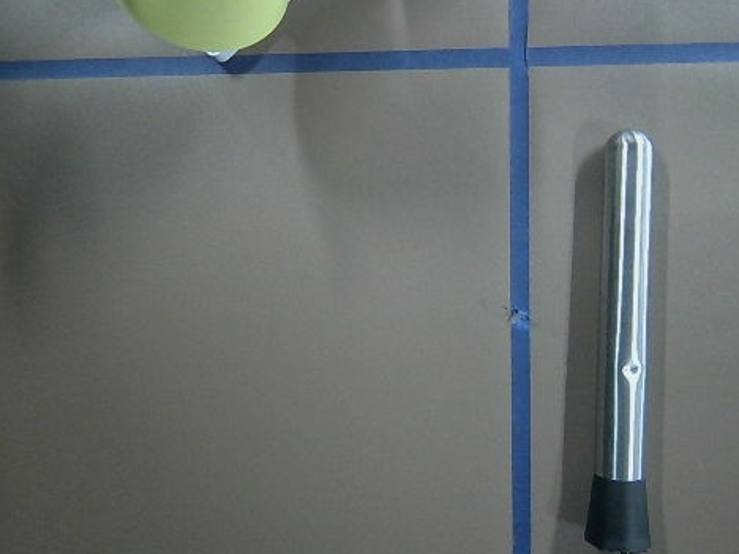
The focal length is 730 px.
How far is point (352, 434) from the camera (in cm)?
38.8
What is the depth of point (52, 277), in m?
0.39
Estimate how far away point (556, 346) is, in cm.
38.2
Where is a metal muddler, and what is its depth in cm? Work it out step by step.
Location: (626, 335)
Endpoints: (617, 553), (620, 133)
Size in pixels = sqrt((620 - 617)^2 + (553 - 133)^2) = 420 px
Actual size ≈ 20.6 cm
Depth = focal length * actual size / size in pixels = 730 * 20.6 / 420 = 35.8 cm
